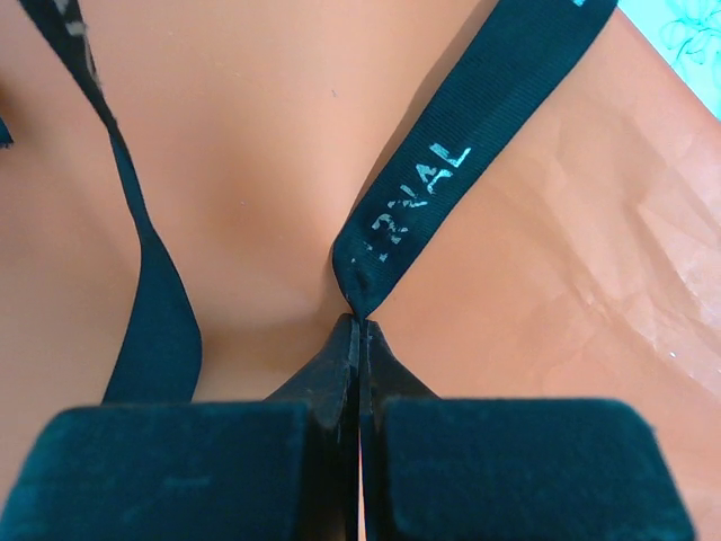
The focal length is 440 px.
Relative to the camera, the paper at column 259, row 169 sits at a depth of 15.1 centimetres.
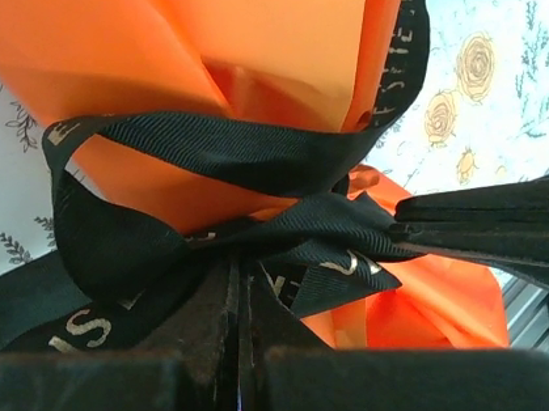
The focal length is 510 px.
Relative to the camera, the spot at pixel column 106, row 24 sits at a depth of 9.4 centimetres.
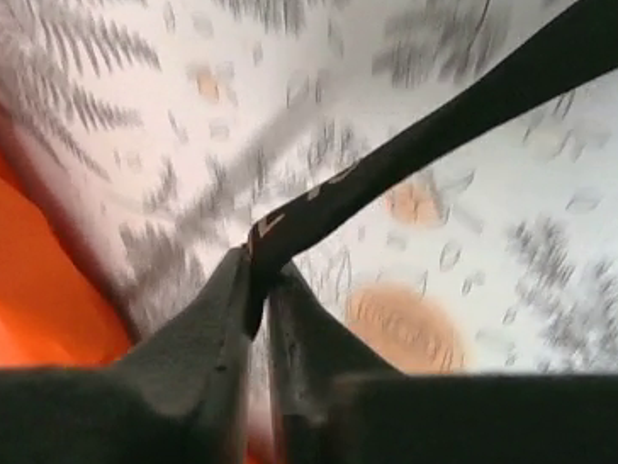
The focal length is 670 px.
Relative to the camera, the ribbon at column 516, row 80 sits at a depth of 13.4 centimetres.
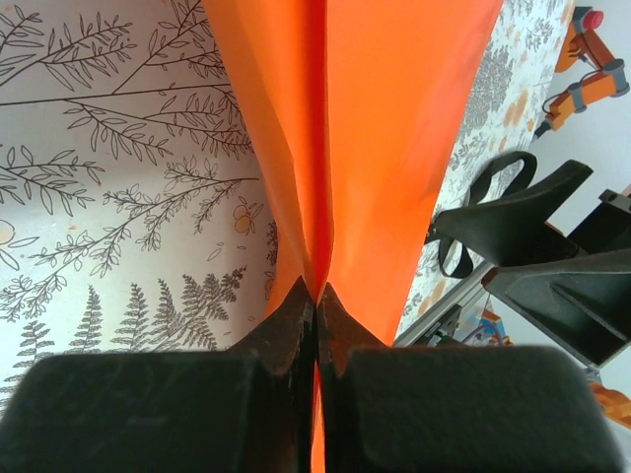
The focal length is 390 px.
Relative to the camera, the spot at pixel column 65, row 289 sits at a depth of 14.9 centimetres.
